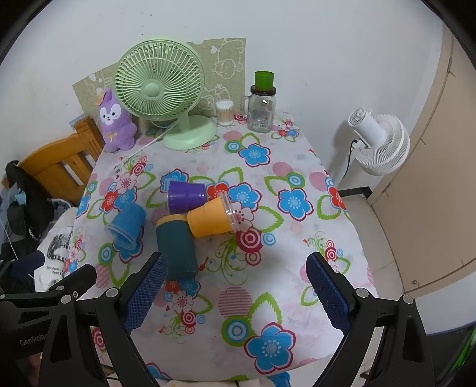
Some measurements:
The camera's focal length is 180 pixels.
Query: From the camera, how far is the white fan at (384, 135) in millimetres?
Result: 513 millimeters
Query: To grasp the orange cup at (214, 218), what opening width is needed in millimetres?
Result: 57 millimeters
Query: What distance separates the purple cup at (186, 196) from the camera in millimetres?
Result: 340 millimeters
